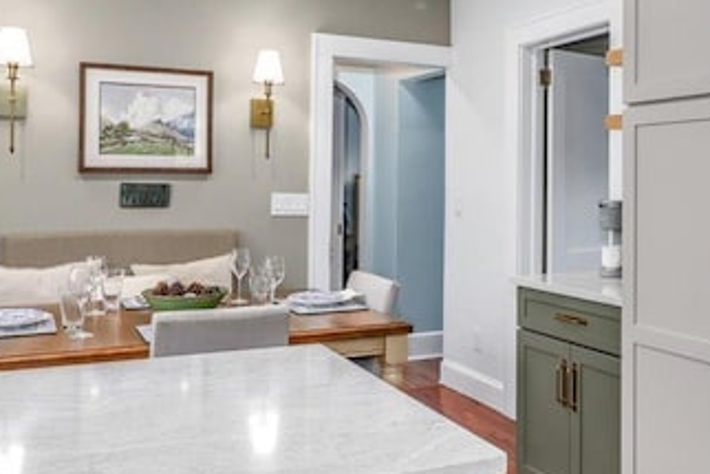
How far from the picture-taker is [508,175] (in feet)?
13.6

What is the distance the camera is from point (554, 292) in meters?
2.82

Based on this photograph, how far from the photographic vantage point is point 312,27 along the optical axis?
14.4 feet

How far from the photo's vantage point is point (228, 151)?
426 cm

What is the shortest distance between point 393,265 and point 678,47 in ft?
12.0

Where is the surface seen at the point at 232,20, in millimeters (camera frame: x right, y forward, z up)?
(-675, 4222, 1210)

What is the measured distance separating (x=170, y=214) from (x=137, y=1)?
45.1 inches

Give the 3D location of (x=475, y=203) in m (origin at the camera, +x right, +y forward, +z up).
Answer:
(0.73, 4.50, 0.20)

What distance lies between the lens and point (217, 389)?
1.43m

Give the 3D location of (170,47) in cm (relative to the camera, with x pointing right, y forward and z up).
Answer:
(-98, 411, 102)

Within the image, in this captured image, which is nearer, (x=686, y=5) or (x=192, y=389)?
(x=192, y=389)

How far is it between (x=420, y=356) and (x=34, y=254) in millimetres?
2661

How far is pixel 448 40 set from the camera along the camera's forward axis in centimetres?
473

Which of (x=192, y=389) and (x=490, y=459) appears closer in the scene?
(x=490, y=459)

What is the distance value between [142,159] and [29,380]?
272 centimetres

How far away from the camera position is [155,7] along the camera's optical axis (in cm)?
407

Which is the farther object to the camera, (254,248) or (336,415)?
(254,248)

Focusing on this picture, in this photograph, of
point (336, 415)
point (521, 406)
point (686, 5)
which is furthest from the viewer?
point (521, 406)

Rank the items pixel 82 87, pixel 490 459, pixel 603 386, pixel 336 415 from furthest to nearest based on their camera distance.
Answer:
pixel 82 87
pixel 603 386
pixel 336 415
pixel 490 459

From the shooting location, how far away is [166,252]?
409 cm

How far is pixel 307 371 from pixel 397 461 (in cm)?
55

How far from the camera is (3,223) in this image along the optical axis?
3.88 m

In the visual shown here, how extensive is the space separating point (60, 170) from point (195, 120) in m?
0.72
